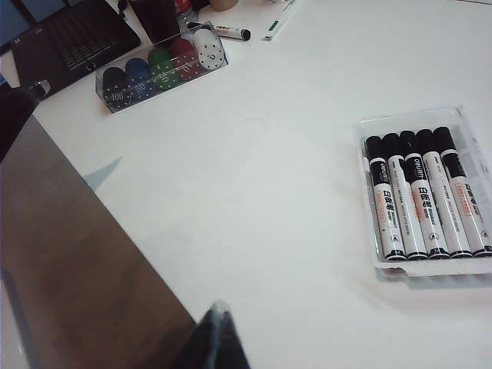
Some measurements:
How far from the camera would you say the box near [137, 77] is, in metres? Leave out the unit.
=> 0.532
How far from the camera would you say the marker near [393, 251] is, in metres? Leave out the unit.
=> 0.278
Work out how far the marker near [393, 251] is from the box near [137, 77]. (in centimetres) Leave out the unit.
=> 43.8
